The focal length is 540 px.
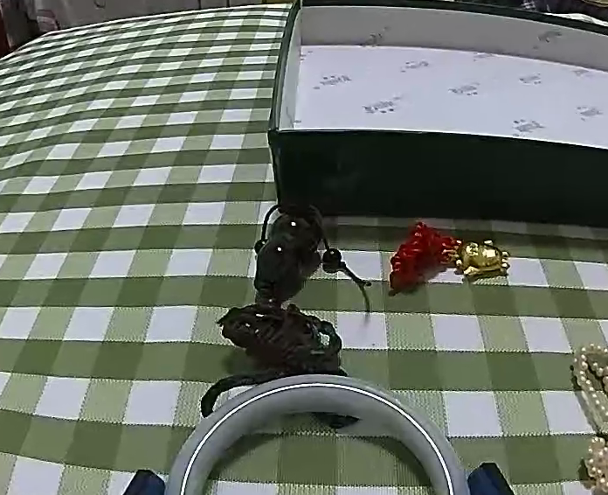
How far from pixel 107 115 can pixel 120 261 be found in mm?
138

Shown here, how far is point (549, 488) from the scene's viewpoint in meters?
0.113

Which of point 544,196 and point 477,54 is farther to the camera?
point 477,54

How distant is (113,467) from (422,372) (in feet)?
0.286

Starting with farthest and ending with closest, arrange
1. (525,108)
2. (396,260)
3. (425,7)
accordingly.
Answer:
(425,7) → (525,108) → (396,260)

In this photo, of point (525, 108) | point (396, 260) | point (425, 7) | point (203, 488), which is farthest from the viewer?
point (425, 7)

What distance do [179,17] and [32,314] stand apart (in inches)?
13.69

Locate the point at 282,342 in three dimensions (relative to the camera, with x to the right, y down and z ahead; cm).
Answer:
(-0.6, 2.4, 13.7)

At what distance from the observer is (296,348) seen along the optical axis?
0.446ft

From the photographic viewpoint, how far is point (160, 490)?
10.9cm

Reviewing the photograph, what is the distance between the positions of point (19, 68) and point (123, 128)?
20.9cm

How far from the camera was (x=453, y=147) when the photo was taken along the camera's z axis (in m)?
0.175

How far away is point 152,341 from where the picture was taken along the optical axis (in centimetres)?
15.4

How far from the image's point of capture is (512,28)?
1.103 feet

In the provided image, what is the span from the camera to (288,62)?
0.259 metres

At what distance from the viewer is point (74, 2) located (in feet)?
4.382

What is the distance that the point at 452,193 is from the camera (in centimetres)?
18.9

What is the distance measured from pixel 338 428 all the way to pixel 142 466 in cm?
5.1

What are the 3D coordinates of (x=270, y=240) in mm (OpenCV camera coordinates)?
(-11, -2, 170)

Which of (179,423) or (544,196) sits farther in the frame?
(544,196)

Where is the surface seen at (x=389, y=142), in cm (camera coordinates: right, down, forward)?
(2.8, -3.5, 17.5)

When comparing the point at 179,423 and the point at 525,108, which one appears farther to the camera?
the point at 525,108

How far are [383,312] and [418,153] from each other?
0.056 m
